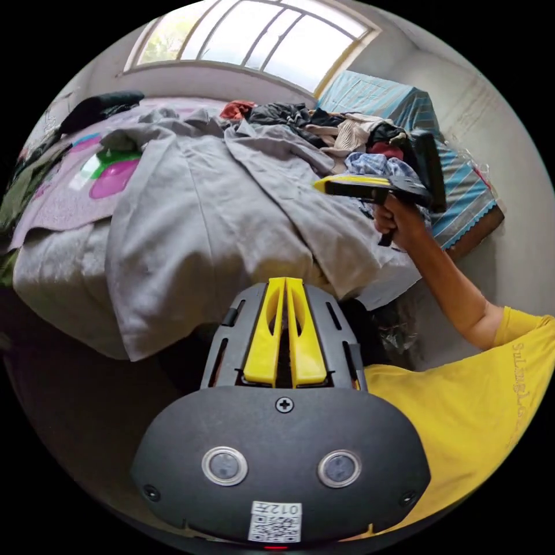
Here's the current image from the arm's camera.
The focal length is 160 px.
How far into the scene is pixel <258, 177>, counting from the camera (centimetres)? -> About 26.9 cm.
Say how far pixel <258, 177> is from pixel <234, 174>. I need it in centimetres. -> About 4.5 cm.
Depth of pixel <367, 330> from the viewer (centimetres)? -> About 49.5 cm.
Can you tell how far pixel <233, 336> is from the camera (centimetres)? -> About 7.7 cm.
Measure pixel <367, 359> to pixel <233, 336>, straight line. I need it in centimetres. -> About 46.5 cm.
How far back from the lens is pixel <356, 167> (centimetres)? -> About 47.5 cm.
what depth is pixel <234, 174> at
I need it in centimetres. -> About 25.3 cm.
